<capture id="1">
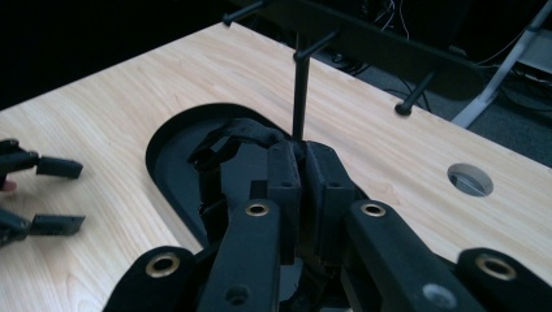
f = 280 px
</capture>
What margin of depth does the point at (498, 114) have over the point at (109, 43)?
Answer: ~67.4 cm
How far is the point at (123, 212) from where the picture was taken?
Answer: ~30.5 cm
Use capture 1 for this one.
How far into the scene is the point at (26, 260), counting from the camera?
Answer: ~27.0 cm
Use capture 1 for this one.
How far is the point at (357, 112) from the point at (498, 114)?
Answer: ~141.0 cm
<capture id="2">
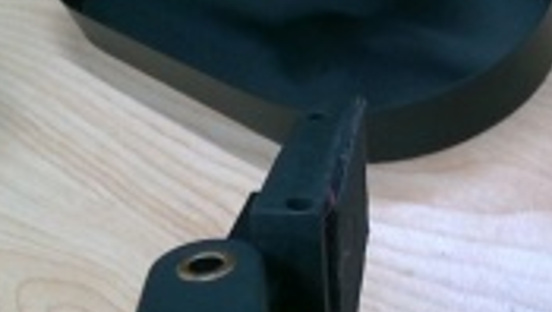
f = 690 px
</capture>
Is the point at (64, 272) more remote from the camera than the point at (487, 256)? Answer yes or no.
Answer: yes
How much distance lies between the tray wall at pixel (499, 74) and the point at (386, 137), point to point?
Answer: ~4.8 cm
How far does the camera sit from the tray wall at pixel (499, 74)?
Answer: ~24.0 cm
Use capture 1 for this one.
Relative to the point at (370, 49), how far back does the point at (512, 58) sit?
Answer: ~105.4 cm
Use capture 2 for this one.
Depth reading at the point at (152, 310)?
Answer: ~6.8 cm
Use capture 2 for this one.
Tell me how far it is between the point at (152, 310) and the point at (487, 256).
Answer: ~17.5 cm
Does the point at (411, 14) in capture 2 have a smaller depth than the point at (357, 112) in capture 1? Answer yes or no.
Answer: yes
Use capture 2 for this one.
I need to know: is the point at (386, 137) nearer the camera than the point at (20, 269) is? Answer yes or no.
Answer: yes
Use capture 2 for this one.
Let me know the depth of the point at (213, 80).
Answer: ~29.0 cm
